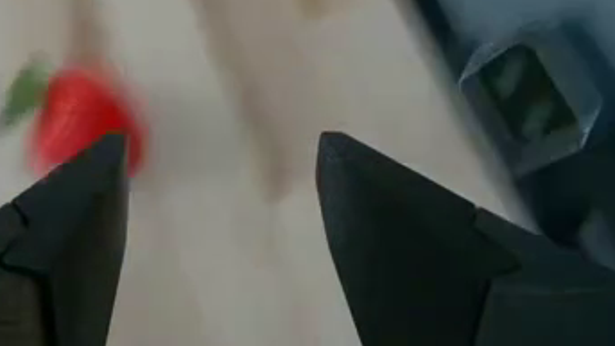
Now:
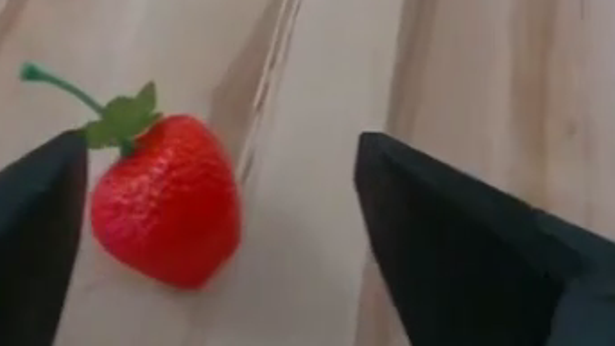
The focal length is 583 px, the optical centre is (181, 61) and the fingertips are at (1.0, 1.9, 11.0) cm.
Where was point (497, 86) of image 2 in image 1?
out of view
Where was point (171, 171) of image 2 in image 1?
[81, 107]
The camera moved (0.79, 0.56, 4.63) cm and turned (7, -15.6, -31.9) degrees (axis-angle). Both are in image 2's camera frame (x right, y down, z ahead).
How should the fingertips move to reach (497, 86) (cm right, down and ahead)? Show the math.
Match in image 1: out of view, so can't triangulate
Depth by eye ≈ 19.3 cm
Right of the camera = (x − centre x) × depth ÷ focal length = (497 − 181) × 19.3 ÷ 583 = 10.5 cm
Down from the camera = (y − centre y) × depth ÷ focal length = (86 − 61) × 19.3 ÷ 583 = 0.8 cm
Offset = (right, down, depth) − fingertips = (10.5, 0.8, 19.3) − (1.0, 1.9, 11.0) = (9.5, -1.1, 8.3) cm
Is that point where the fingertips would close? no
